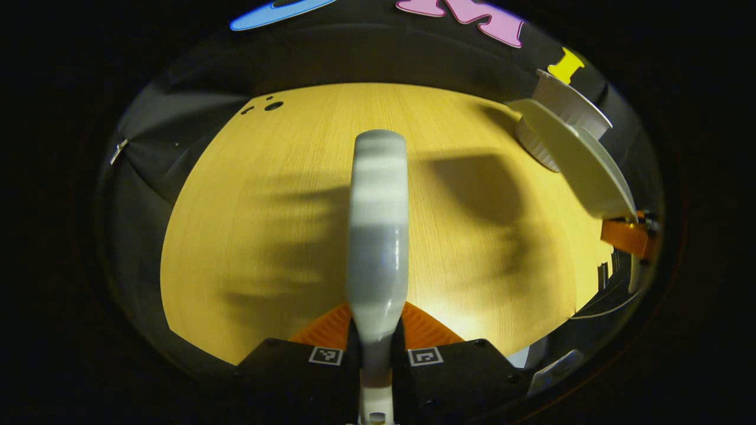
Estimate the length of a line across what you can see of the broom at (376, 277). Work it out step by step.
True span ≈ 3.5 cm
Edges: (346, 277), (408, 277)
Span in pixels = 408 − 346 = 62 px
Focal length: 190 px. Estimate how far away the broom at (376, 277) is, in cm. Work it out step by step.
Distance = focal length × true span / span in pixels = 190 × 3.5 / 62 = 10.7 cm
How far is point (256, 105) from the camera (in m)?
0.372
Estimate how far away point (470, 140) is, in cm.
29.9
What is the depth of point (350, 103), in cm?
34.6
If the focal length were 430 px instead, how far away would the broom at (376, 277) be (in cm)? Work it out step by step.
Distance = focal length × true span / span in pixels = 430 × 3.5 / 62 = 24.3 cm
